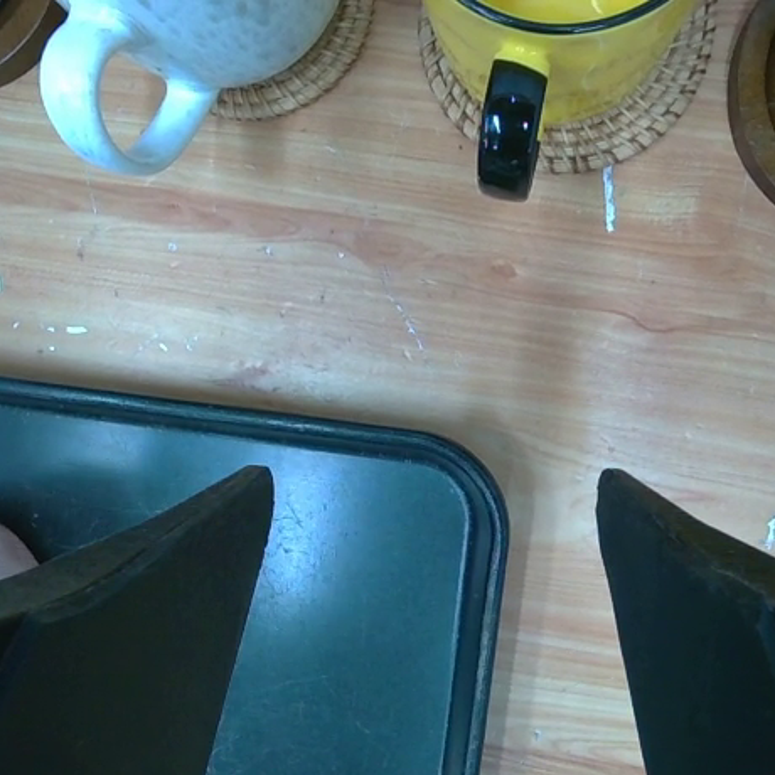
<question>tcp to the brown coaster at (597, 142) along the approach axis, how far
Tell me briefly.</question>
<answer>14.5cm more.</answer>
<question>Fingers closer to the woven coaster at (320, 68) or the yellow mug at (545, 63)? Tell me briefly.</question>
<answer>the yellow mug</answer>
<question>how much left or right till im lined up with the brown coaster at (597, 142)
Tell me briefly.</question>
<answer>I'd say 5.6cm right.</answer>
